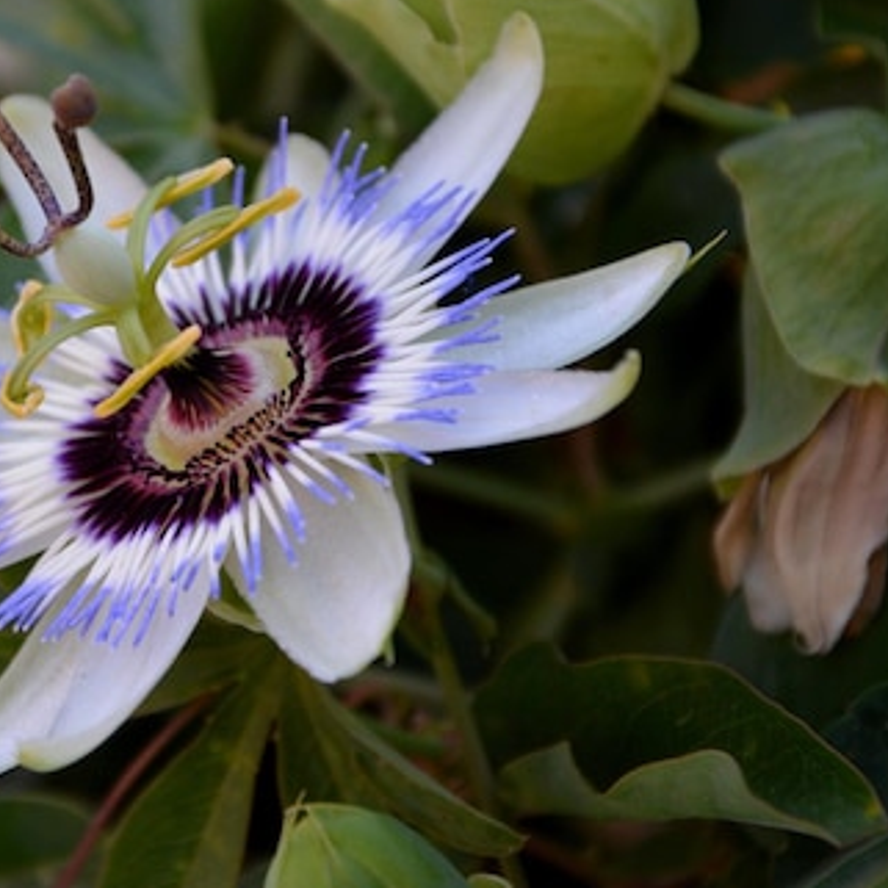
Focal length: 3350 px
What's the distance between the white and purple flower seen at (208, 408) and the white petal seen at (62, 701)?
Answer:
35 millimeters
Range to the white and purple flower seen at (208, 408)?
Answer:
311 millimeters
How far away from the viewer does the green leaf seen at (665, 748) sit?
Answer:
301 millimeters
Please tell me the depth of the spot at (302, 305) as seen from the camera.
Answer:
320 millimeters
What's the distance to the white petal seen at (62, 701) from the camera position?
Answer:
291 millimeters
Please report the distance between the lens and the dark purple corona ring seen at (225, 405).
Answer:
310 millimeters
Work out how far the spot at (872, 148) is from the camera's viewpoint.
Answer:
298 millimeters
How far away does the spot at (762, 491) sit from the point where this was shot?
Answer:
307 millimeters
